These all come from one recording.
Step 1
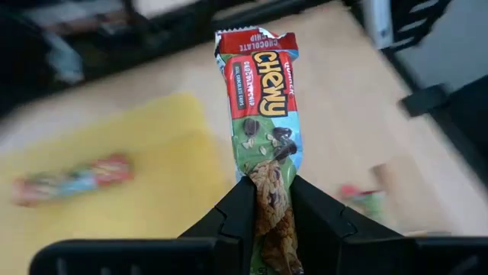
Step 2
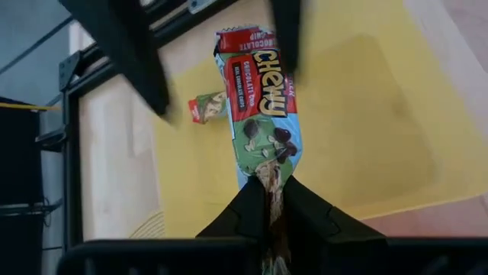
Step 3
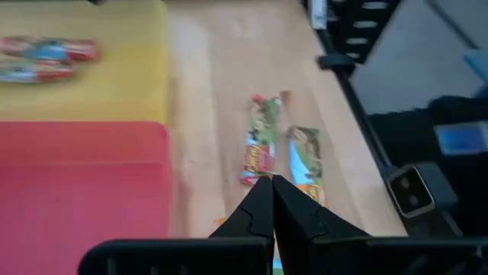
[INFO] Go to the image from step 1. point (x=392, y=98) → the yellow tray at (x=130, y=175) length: 30.4 centimetres
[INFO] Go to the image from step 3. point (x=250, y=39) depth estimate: 40.3 centimetres
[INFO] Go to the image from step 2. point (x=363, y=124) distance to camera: 23.0 centimetres
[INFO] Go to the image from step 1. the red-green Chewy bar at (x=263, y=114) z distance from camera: 9.7 centimetres
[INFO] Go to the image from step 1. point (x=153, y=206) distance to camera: 26.1 centimetres
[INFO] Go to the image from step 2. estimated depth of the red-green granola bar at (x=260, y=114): 9.5 centimetres
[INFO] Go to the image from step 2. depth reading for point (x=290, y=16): 6.9 centimetres
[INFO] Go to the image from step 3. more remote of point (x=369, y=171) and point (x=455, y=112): point (x=455, y=112)
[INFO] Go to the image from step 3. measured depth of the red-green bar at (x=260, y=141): 28.0 centimetres
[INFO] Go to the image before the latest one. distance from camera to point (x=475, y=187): 18.8 centimetres
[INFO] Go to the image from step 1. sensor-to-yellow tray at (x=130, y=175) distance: 27.5 centimetres
